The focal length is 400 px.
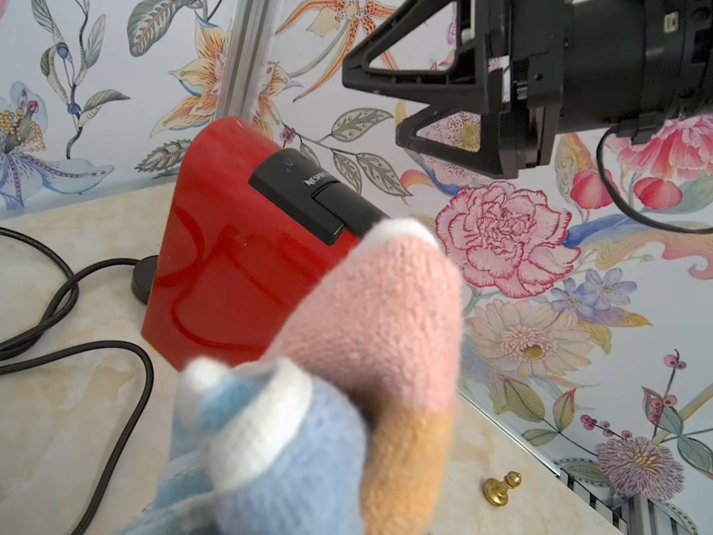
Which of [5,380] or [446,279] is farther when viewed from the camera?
[5,380]

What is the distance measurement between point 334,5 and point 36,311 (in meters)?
0.46

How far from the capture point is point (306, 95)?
566 millimetres

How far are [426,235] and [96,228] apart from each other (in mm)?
468

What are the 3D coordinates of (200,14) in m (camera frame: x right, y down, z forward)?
(-0.192, -0.289, 0.496)

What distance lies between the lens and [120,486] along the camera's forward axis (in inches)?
10.43

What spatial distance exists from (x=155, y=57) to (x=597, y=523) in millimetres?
710

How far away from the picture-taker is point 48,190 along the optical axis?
44.7cm

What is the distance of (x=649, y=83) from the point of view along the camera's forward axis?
18.9cm

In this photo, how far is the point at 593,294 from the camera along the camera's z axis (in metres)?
0.47

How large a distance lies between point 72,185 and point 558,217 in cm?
57.2

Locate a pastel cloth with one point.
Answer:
(320, 409)

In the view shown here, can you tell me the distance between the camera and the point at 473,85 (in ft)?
0.58

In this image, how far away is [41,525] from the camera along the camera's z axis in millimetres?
230

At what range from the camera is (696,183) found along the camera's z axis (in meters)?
0.40

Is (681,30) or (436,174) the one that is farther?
(436,174)

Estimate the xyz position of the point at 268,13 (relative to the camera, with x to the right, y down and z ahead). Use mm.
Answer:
(-118, -314, 544)

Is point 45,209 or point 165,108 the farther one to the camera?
point 165,108
